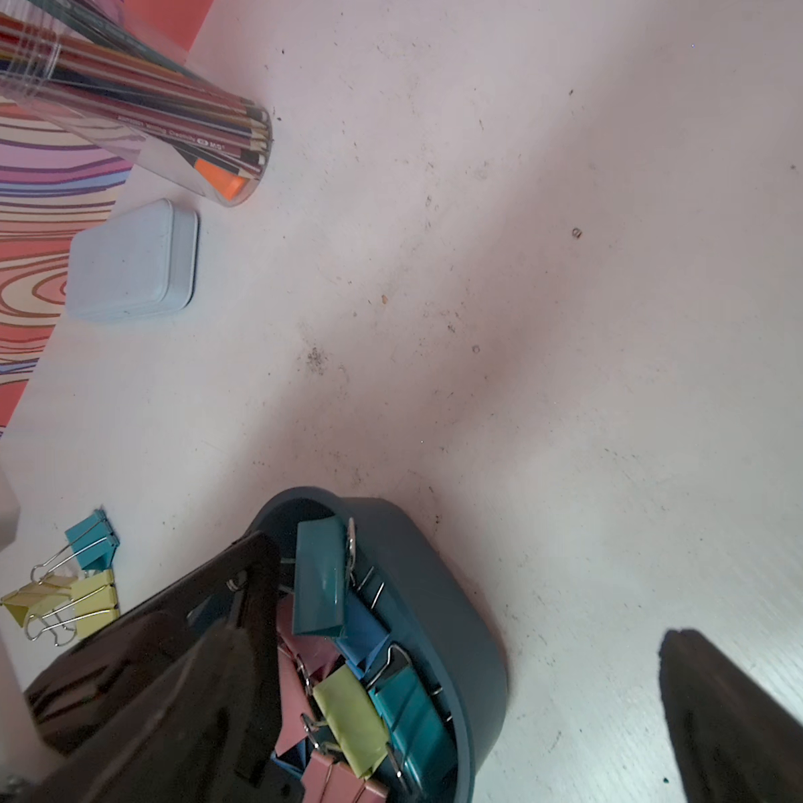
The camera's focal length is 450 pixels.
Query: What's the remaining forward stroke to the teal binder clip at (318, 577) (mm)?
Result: I'd say 97 mm.
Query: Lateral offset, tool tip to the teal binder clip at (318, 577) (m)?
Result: Approximately 0.07 m to the left.
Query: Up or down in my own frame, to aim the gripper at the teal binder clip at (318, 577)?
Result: It's down in the gripper's frame.
